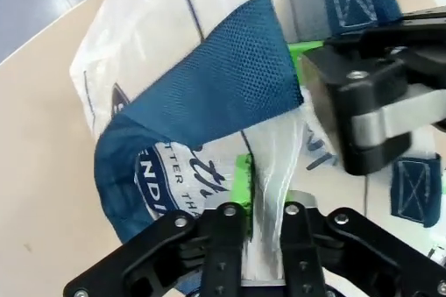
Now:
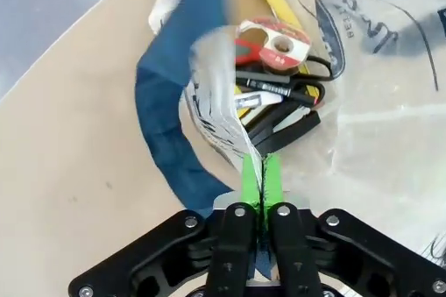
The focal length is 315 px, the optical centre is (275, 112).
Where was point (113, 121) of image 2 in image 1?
[30, 183]
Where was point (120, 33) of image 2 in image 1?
[40, 85]
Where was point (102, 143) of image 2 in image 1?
[19, 206]
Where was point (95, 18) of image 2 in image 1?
[16, 66]
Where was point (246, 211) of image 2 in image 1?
on the gripper
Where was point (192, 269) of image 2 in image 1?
on the gripper
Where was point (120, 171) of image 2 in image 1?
[39, 238]
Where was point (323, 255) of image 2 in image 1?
on the gripper
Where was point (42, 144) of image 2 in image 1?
out of view
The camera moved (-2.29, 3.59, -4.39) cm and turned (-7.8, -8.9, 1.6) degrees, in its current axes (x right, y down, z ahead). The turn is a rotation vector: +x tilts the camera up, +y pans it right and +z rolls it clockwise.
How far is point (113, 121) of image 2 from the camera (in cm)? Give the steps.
Match in image 1: (30, 183)
Lens distortion: too large to triangulate
Estimated depth ≈ 37.3 cm
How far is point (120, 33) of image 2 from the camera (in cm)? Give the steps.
Match in image 1: (40, 85)
Lens distortion: too large to triangulate
Estimated depth ≈ 37.0 cm
